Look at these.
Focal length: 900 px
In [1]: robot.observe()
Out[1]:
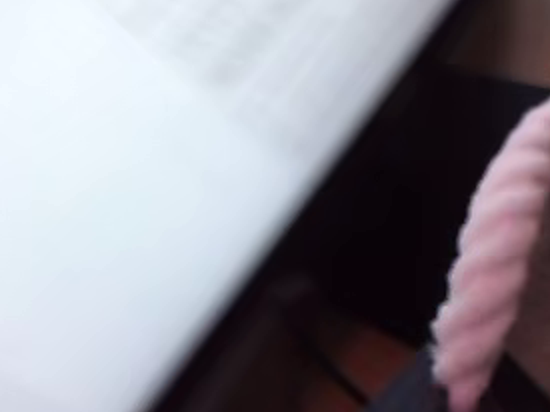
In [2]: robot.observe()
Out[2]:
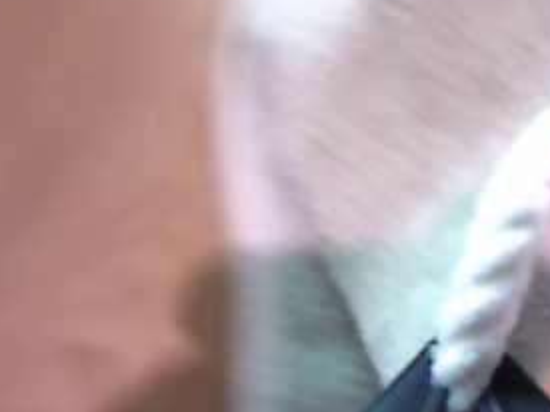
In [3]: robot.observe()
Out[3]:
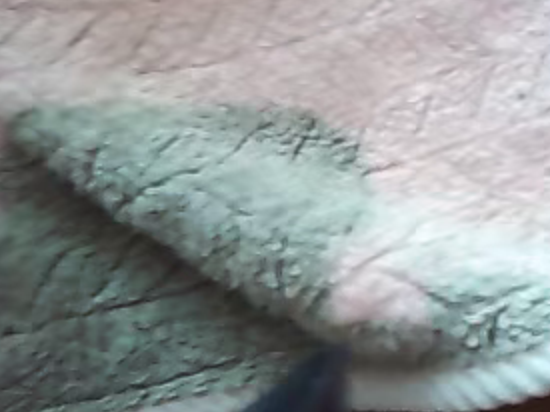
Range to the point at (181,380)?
About 24.0 cm from the camera.
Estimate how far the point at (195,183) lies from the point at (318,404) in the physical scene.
That's roughly 12.9 cm.
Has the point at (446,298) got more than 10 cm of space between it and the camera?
Yep
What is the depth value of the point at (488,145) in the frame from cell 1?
That's 54.4 cm.
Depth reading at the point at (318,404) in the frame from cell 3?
11.3 cm from the camera.
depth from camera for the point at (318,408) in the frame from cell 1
52.3 cm from the camera.
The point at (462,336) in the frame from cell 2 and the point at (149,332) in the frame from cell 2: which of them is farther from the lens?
The more distant is the point at (149,332) in the frame from cell 2.
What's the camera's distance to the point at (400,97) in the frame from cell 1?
Estimated at 44.2 cm.
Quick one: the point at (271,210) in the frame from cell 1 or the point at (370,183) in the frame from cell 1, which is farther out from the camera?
Looks like the point at (370,183) in the frame from cell 1.
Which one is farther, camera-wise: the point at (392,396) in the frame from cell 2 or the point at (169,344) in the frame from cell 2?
The point at (169,344) in the frame from cell 2.
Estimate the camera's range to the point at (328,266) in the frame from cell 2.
It's 31.7 cm away.
